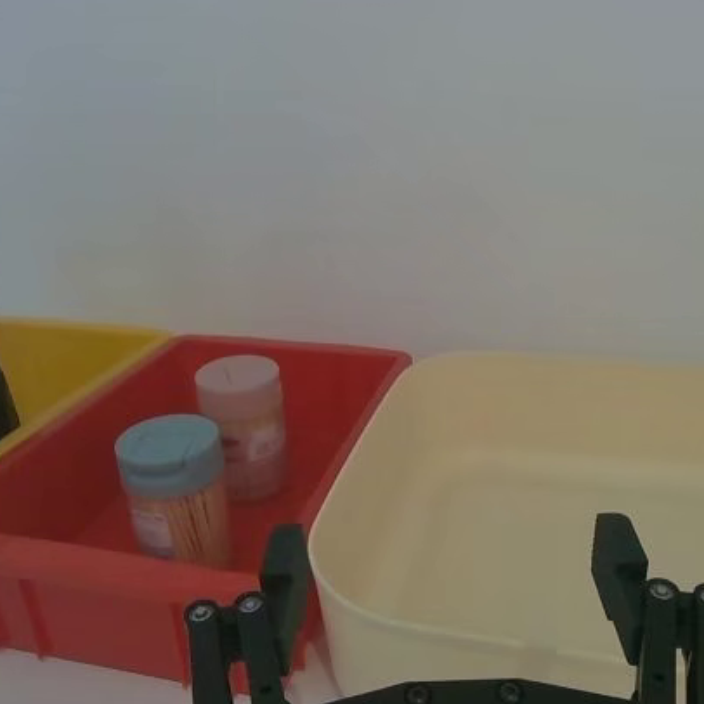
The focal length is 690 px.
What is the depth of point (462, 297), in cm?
53.0
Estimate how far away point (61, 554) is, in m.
0.281
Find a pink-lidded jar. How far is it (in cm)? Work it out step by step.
Location: (238, 389)
Edge pixels: (234, 356), (254, 498)
Span in the image = √((254 - 234)² + (498 - 356)²) = 143 px
True span ≈ 8.9 cm
Depth = focal length · true span / span in the image = 690 · 8.9 / 143 = 42.9 cm
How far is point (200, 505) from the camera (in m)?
0.334
